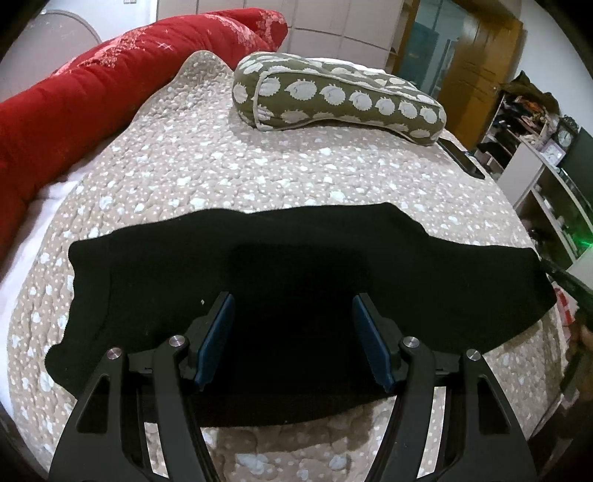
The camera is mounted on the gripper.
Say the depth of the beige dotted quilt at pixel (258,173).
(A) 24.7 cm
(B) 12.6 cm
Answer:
(A) 24.7 cm
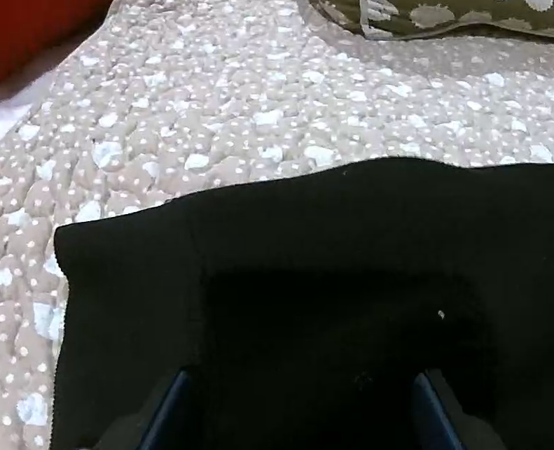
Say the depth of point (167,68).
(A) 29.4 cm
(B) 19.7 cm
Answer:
(A) 29.4 cm
